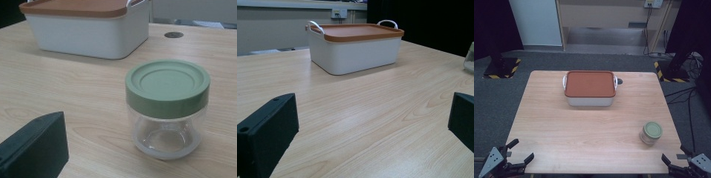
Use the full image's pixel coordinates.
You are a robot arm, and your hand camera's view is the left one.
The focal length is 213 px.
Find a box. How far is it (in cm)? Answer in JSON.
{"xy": [86, 22], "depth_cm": 48.4}
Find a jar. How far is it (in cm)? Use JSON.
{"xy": [167, 108], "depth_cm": 20.9}
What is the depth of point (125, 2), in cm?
59.4
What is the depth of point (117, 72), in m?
0.487
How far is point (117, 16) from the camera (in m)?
0.466
